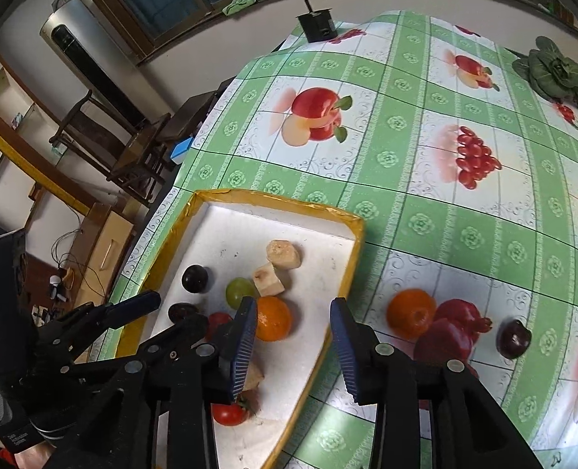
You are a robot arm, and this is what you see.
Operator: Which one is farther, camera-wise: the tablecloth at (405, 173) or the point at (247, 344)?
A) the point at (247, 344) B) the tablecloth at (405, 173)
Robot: B)
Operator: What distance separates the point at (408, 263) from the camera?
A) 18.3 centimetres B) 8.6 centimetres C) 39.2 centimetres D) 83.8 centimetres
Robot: A)
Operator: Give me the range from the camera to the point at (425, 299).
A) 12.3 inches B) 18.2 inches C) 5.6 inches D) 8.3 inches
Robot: C)
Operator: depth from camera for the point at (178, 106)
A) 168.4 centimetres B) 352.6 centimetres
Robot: A)
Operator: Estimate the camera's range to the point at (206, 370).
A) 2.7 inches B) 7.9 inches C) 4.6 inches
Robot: A)
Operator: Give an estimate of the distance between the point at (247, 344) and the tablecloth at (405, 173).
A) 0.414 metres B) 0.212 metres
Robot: B)
